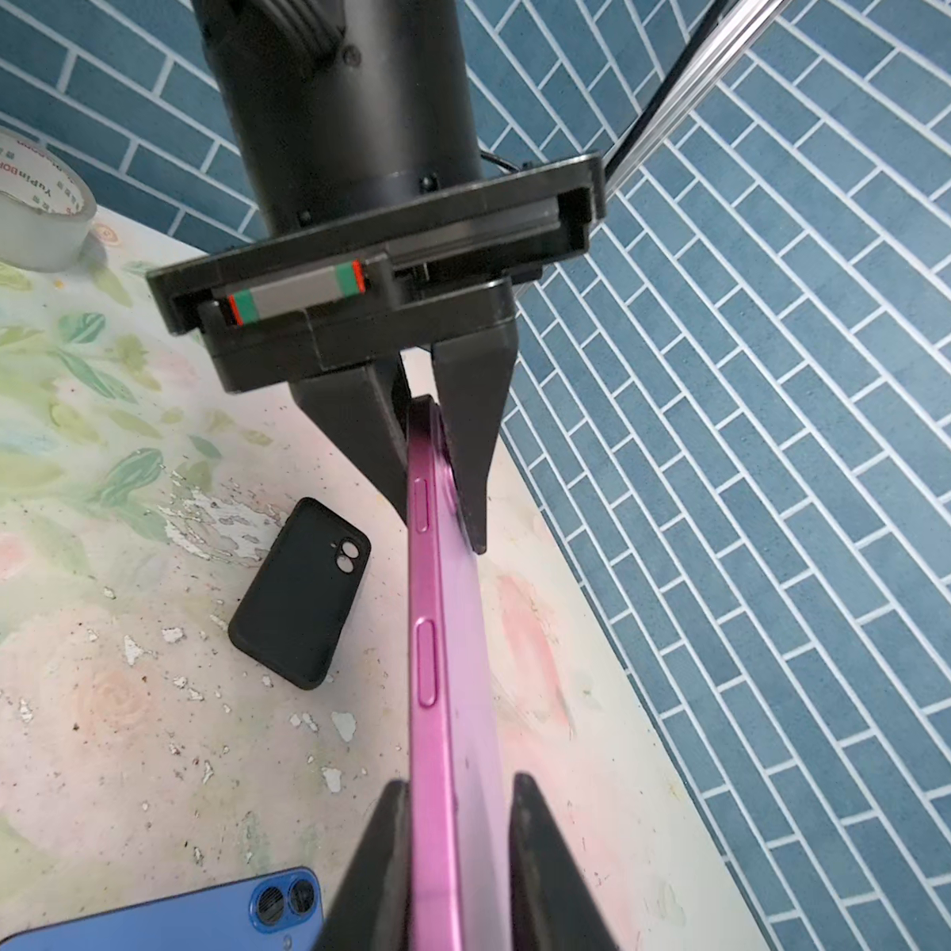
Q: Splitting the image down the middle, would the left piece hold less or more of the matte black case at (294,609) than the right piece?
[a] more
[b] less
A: [a]
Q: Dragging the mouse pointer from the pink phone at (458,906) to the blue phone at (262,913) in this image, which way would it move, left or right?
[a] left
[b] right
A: [a]
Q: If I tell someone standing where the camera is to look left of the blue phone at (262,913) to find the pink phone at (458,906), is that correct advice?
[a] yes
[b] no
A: [b]
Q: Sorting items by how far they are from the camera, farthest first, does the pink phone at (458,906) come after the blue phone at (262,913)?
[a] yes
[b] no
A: [a]
